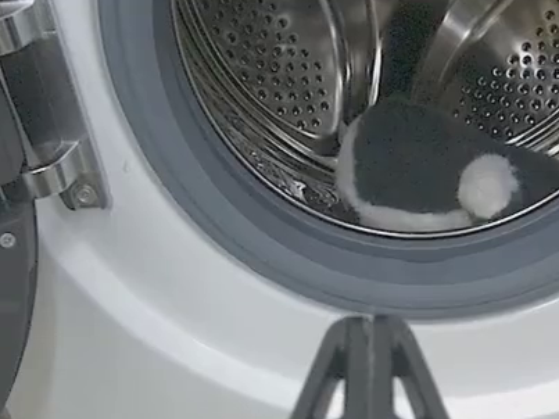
Prompt: Given pixel <158, 128> and pixel <389, 147>, return the one closer to the camera.
Response: pixel <158, 128>

